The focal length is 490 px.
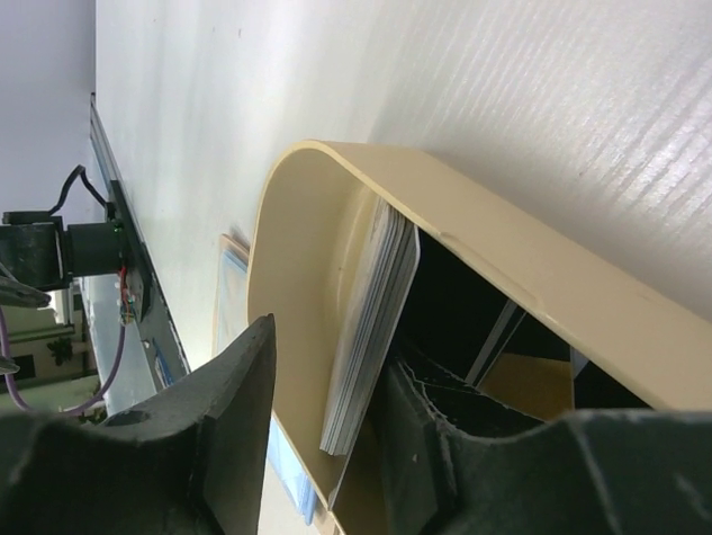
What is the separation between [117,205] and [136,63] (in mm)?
186

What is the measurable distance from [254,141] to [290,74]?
0.051m

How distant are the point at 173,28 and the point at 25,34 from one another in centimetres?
44.3

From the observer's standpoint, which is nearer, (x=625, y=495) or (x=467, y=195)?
(x=625, y=495)

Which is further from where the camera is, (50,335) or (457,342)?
(50,335)

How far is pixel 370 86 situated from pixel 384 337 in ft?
0.341

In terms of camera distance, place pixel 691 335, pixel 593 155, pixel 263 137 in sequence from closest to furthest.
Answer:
pixel 691 335, pixel 593 155, pixel 263 137

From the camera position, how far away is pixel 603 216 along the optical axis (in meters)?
0.117

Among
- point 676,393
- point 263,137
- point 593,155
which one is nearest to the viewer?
point 676,393

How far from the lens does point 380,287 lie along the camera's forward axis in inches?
4.85

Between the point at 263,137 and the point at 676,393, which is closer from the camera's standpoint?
the point at 676,393

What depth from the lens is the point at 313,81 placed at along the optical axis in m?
0.212

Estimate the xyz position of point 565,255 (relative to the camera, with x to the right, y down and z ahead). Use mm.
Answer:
(45, -3, 108)

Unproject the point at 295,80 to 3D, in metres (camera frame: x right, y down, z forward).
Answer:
(-0.028, -0.086, 0.224)

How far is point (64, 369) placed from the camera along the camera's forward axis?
5.552 meters

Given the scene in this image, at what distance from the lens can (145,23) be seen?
1.409 feet

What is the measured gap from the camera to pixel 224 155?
305 millimetres

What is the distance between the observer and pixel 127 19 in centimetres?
48.7

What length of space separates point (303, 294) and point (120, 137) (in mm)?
492

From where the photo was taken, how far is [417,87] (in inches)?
6.34

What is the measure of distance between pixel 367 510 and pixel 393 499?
5.8 centimetres

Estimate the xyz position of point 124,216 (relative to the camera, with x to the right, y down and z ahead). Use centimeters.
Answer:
(-27.7, -6.1, 56.4)

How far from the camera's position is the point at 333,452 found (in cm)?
14.3
